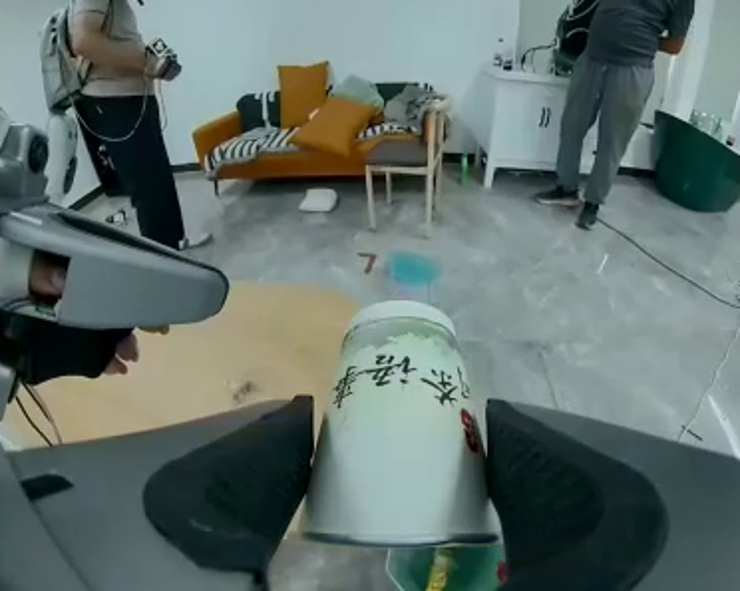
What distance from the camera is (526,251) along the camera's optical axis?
4.502 feet

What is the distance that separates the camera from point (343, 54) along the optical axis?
179.4cm

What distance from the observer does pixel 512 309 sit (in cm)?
112.9

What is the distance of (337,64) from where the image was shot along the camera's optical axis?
184.8cm

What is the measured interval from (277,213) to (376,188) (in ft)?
2.283

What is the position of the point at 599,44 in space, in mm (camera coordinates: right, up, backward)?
(1101, 1196, -905)

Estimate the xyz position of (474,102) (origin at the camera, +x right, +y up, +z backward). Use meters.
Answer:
(0.764, 1.431, -1.870)

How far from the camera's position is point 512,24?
1437 mm

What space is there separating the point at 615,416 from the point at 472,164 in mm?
2078

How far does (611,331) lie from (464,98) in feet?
6.129

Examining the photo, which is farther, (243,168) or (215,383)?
(243,168)

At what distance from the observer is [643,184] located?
1.860 meters

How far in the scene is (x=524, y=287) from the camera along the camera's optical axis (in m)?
1.206

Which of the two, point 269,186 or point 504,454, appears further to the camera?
point 269,186

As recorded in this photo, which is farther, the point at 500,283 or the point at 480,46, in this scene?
the point at 480,46

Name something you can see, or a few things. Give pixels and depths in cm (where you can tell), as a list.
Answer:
- green trash bin (442,582)
- white paper cup (396,402): 9.2 cm

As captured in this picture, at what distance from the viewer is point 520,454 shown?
0.235 ft

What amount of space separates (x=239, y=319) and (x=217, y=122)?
202.0cm
